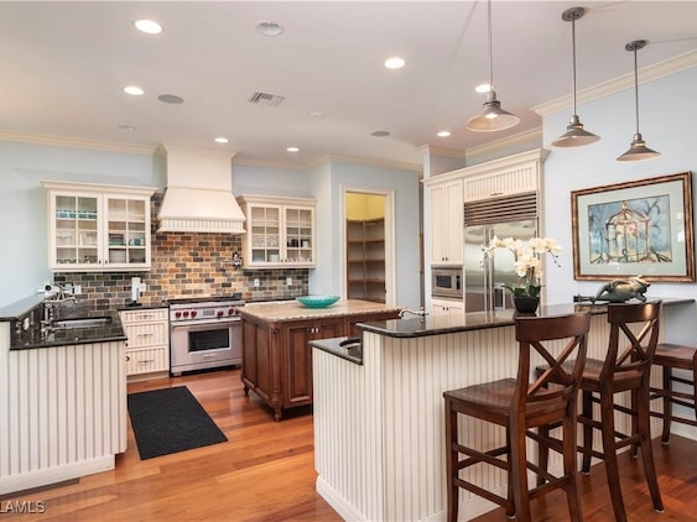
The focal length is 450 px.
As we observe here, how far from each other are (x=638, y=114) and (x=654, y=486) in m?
2.72

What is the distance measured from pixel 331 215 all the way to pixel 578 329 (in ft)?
15.0

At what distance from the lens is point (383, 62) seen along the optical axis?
3.31m

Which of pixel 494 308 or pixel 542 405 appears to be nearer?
pixel 542 405

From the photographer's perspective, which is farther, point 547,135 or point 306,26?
point 547,135

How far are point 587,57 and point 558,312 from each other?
1936 mm

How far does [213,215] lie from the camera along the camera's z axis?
568cm

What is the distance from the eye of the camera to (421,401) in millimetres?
2191

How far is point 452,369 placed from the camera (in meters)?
2.28

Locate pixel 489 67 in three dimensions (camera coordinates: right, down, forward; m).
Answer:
(1.07, -1.47, 3.40)

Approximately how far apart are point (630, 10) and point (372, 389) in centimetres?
267

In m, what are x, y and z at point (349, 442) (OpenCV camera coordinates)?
(0.01, 0.94, 2.34)

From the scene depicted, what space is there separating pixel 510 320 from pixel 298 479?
1642mm

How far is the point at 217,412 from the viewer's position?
13.4 feet

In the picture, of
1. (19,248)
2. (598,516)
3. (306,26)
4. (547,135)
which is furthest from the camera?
(19,248)

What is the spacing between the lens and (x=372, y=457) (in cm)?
217

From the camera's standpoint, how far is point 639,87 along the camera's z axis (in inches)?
140

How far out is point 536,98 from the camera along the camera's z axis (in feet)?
13.3

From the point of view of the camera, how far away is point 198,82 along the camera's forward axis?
144 inches

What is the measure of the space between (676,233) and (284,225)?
451cm

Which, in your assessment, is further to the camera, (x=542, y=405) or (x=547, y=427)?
(x=547, y=427)

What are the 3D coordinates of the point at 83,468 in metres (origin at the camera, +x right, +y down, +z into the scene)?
(-1.68, 1.32, 2.90)

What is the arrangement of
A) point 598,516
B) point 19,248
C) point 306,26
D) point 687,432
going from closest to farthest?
1. point 598,516
2. point 306,26
3. point 687,432
4. point 19,248
